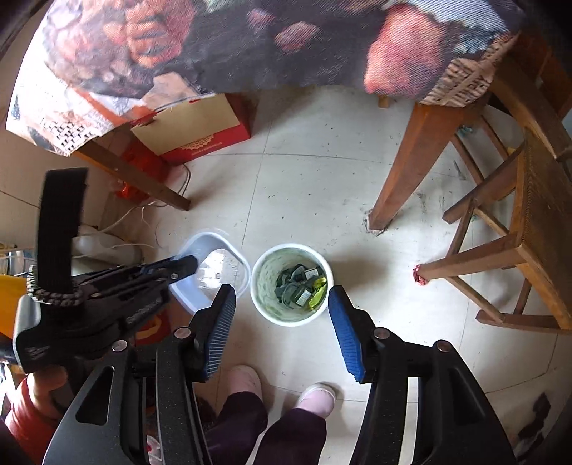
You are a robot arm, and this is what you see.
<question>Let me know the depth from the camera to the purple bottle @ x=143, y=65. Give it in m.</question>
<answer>Not in the image</answer>
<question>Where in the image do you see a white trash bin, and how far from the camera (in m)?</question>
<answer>x=291, y=284, 0.599 m</answer>
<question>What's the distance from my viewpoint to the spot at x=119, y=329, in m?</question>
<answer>Around 0.086 m</answer>
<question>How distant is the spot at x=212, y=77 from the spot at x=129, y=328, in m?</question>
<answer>Around 0.193 m</answer>
